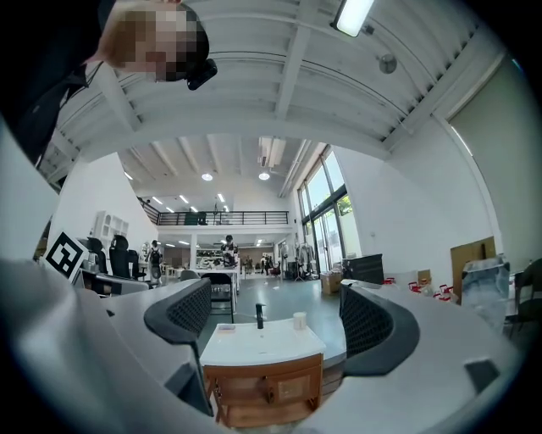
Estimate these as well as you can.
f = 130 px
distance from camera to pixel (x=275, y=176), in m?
6.907 meters

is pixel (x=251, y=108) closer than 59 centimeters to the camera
no

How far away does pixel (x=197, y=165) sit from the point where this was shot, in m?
5.880 meters

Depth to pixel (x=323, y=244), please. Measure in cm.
425.9 centimeters

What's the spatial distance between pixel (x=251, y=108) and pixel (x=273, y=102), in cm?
27.0 centimeters

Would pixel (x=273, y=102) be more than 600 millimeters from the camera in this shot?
yes

